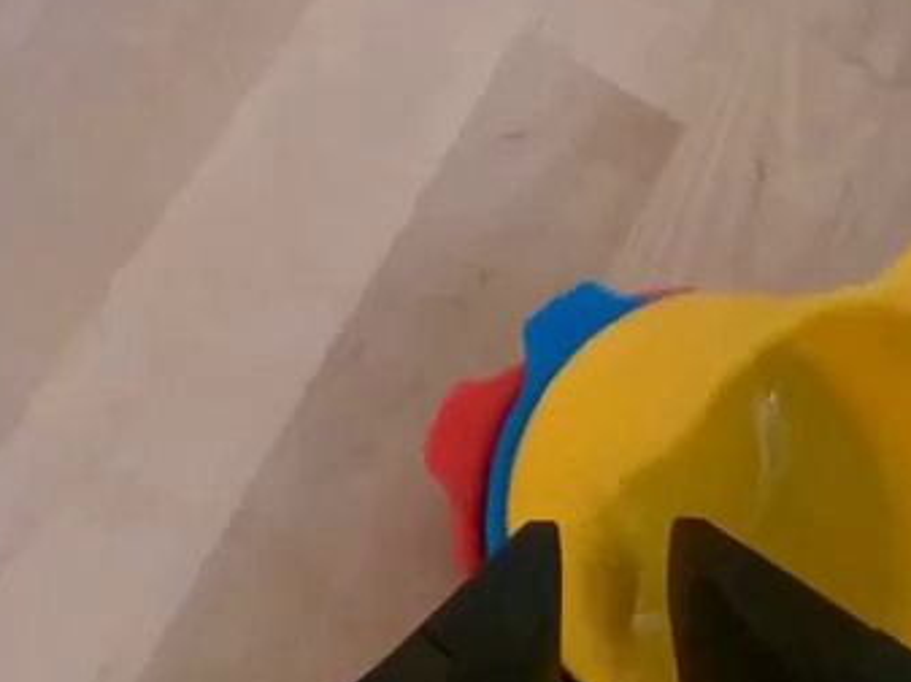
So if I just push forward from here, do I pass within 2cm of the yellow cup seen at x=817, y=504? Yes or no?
no
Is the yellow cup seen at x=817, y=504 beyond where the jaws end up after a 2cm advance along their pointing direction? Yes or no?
yes
